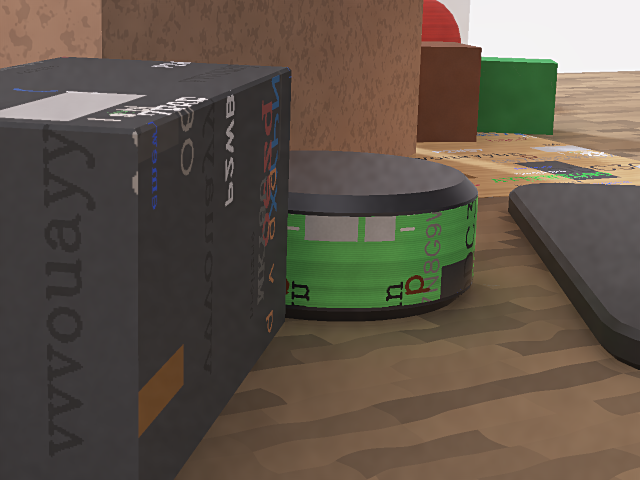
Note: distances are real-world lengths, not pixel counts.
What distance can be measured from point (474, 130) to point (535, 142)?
36mm

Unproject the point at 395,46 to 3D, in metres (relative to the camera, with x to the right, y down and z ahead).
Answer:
(0.036, -0.092, 0.577)

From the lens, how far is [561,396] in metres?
0.28

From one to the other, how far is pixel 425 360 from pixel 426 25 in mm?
596

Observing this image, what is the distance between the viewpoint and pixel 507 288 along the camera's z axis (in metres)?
0.37

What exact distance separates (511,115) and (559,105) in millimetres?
171

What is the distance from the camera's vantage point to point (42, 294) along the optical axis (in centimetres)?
19.8

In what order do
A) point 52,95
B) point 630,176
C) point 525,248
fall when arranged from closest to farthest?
point 52,95
point 525,248
point 630,176

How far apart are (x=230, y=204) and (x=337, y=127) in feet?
0.88

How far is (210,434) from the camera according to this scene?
249 millimetres

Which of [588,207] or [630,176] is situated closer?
[588,207]

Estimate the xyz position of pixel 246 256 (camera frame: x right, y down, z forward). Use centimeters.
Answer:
(-1.7, 0.4, 27.3)

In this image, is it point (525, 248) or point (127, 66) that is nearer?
point (127, 66)

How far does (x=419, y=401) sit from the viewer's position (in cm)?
27.1

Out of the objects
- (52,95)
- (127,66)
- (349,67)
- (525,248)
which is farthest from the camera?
(349,67)

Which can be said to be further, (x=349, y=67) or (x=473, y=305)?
(x=349, y=67)

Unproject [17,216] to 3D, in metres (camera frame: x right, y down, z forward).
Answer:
(-0.049, -0.004, 0.196)

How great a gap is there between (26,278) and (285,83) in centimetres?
12.1

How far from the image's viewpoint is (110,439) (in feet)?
0.66

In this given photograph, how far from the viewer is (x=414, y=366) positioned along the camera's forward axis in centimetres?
29.5

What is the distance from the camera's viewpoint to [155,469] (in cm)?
21.2

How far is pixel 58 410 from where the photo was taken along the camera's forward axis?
0.20 metres

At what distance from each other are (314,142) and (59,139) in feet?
1.01
